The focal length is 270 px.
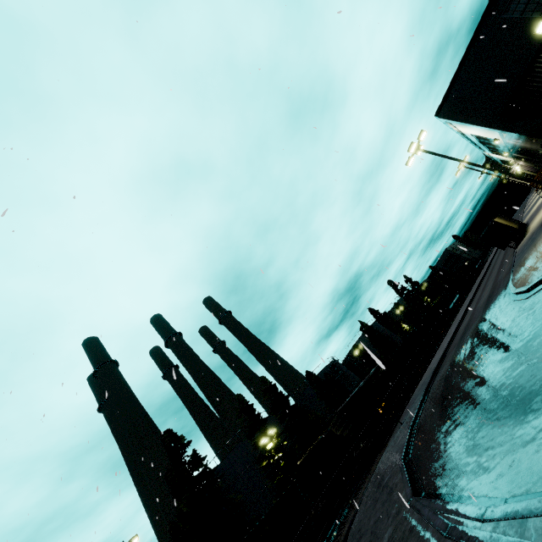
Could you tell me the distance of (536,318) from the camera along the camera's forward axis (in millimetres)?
10922

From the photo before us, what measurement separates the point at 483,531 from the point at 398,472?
11.1m

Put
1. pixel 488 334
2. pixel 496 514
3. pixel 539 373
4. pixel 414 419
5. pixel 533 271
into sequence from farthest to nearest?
pixel 414 419
pixel 488 334
pixel 533 271
pixel 539 373
pixel 496 514

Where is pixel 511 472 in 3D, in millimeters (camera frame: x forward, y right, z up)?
(5984, 5302, -4460)

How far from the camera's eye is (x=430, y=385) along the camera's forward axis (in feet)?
81.7

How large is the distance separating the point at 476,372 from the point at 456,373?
5.01 m

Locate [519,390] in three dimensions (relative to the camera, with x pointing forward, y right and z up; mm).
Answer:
(8180, 7502, -3617)

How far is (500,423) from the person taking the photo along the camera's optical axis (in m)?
7.96

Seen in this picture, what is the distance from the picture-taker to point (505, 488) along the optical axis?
583 cm

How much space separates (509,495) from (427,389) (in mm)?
22190

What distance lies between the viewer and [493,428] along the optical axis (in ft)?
26.9

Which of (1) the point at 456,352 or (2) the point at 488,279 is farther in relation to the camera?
(2) the point at 488,279

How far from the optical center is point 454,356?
23.9 m

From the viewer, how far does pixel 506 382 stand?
9500 mm

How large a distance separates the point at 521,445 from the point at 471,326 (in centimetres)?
2367

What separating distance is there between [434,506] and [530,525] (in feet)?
14.3

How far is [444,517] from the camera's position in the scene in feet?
22.1

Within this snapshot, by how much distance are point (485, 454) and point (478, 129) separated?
16525 millimetres

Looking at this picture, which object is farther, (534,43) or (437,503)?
(534,43)

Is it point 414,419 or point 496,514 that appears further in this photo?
point 414,419

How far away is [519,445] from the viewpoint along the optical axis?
635 centimetres

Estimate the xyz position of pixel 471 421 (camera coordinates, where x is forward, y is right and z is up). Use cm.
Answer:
(1023, 756, -567)

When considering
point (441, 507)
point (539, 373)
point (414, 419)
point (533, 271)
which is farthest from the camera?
point (414, 419)
